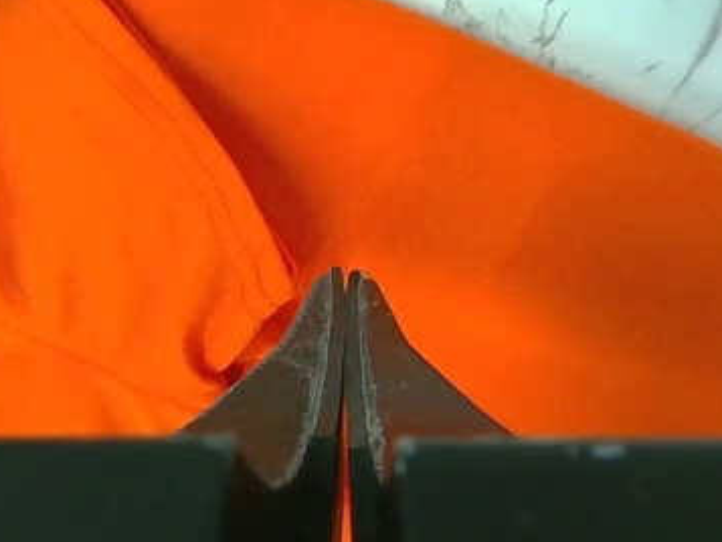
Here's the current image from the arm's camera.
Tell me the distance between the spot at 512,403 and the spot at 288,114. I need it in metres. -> Around 0.100 metres, point to point.
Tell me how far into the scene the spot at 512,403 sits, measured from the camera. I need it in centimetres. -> The depth is 21.0 centimetres.
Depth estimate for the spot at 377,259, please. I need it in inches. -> Close to 8.5 inches.
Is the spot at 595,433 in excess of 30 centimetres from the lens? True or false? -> False
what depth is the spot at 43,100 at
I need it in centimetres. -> I'd estimate 24.2 centimetres.
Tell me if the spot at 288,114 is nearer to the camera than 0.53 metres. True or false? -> True
